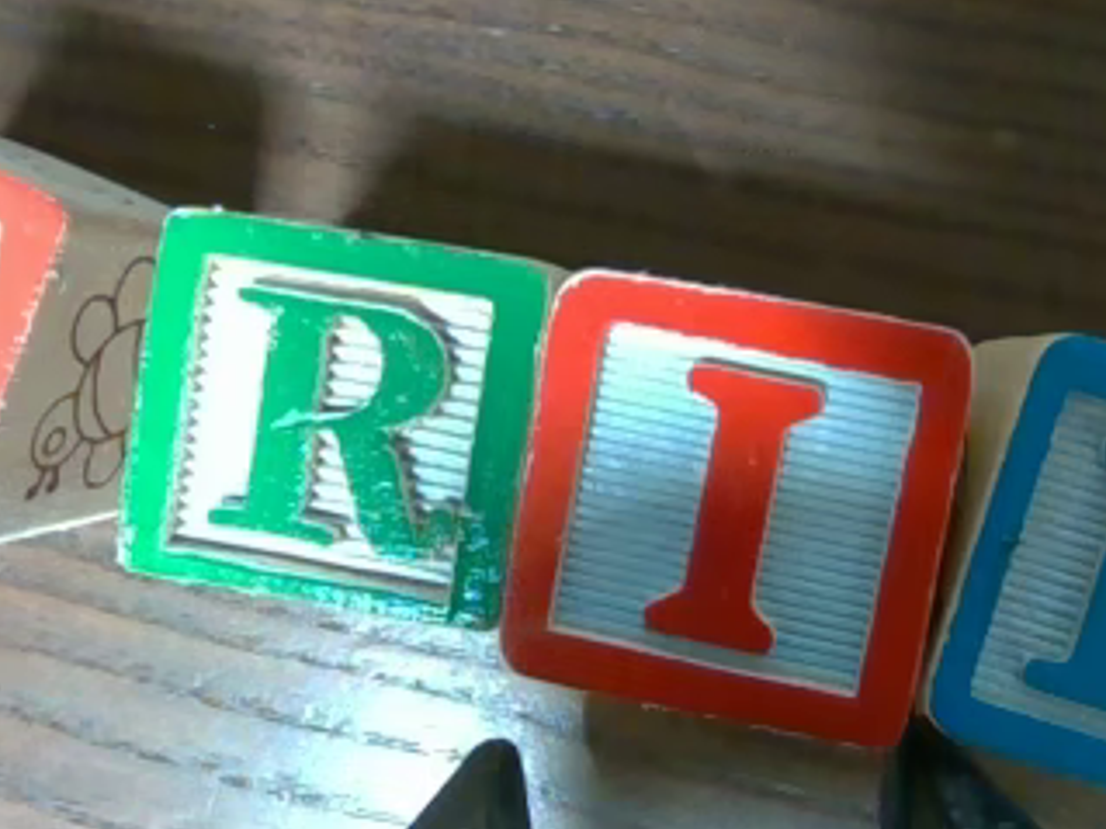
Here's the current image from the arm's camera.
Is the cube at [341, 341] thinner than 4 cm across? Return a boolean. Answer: True
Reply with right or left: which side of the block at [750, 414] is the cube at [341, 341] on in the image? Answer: left
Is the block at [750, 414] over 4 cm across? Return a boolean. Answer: False
